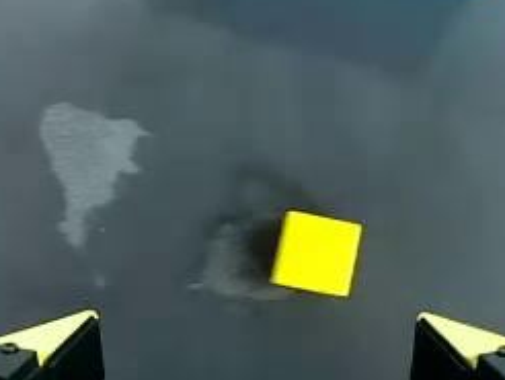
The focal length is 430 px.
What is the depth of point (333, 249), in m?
0.169
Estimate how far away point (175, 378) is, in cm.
18.0
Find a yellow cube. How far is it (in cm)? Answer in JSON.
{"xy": [315, 247], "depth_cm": 16.9}
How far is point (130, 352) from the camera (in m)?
0.183
